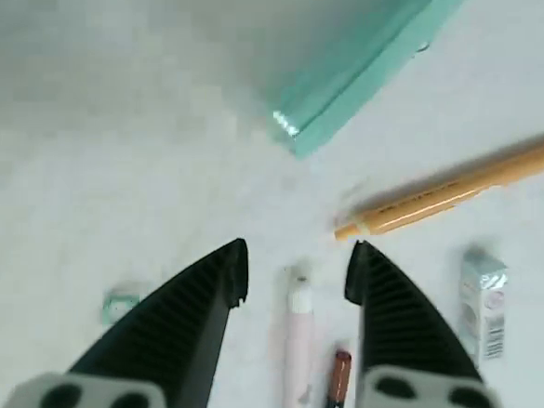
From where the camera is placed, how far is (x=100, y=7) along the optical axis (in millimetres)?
152

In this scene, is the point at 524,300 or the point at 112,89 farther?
the point at 524,300

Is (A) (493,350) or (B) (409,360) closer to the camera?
(B) (409,360)

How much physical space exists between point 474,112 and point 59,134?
0.576 ft

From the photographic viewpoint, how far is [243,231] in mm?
187

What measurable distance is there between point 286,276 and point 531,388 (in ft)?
0.601

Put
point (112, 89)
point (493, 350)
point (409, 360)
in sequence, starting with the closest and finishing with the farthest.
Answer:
point (409, 360) → point (112, 89) → point (493, 350)

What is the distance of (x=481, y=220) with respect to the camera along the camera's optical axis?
0.687ft

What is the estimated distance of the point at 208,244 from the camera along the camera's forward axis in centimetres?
18.6

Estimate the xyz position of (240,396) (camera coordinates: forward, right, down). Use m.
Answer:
(0.218, -0.016, 0.100)

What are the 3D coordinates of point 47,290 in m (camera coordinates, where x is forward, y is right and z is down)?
(0.180, -0.096, 0.037)

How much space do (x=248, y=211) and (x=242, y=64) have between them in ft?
0.201

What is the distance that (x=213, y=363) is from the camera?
10.6cm

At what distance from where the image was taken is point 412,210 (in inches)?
7.69

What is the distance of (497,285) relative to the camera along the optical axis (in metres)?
0.215

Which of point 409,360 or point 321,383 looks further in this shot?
point 321,383

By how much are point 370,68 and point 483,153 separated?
0.238ft

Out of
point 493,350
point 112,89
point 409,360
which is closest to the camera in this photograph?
point 409,360

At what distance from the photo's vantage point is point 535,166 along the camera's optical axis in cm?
20.1

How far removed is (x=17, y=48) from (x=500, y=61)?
19.5cm

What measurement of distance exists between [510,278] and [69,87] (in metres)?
0.229

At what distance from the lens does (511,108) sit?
19.3cm

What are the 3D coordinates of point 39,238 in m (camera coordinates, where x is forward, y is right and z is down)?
(0.172, -0.095, 0.014)
